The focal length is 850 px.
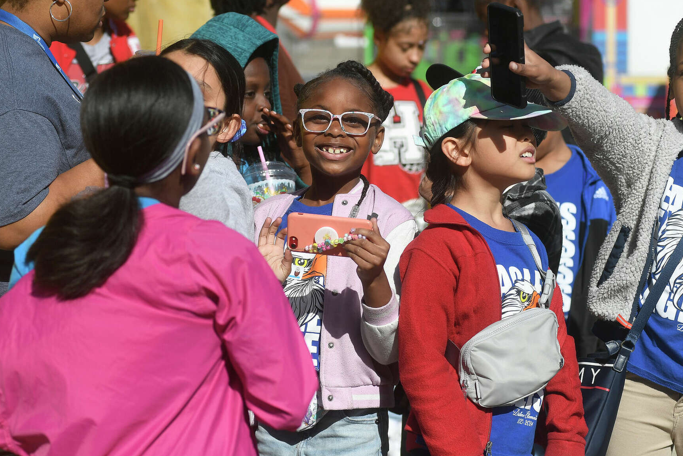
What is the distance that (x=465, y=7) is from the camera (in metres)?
17.0

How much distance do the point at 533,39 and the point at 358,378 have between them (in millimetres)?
2246

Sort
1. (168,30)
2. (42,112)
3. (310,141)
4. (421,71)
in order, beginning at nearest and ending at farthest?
1. (42,112)
2. (310,141)
3. (168,30)
4. (421,71)

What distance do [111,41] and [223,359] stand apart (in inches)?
134

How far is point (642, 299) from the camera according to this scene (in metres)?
2.52

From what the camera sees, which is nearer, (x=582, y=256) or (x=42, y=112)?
(x=42, y=112)

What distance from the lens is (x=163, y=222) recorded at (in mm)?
1575

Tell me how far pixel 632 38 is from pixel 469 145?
43.9 feet

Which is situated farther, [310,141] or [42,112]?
[310,141]

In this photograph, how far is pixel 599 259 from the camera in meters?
2.64

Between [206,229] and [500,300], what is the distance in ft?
3.20

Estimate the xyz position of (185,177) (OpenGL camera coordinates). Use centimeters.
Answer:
(-31, 10, -171)

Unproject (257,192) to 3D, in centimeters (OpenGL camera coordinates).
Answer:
(-28, 12, -281)

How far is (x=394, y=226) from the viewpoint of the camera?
2449 millimetres

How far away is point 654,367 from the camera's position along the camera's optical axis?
2507mm

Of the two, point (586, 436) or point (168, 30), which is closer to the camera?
point (586, 436)

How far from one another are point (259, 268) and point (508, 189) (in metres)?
1.20

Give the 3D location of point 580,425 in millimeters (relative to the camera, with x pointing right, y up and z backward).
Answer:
(662, -547, -2340)

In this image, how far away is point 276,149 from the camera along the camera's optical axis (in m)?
3.15

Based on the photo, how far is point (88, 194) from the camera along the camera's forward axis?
5.27 feet

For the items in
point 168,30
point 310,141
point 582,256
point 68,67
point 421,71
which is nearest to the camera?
point 310,141

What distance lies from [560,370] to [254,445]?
3.17 feet

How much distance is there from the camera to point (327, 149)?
8.15 ft
